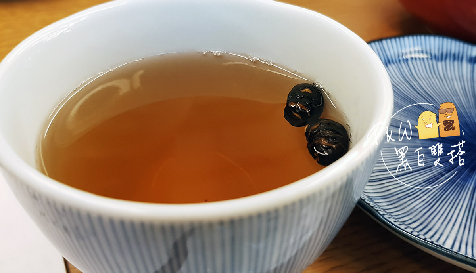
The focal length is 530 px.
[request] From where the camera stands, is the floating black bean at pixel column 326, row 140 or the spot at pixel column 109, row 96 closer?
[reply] The floating black bean at pixel column 326, row 140.
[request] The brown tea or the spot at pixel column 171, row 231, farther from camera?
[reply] The brown tea.
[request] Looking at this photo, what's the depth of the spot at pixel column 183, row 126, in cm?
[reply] Approx. 12.7 centimeters.
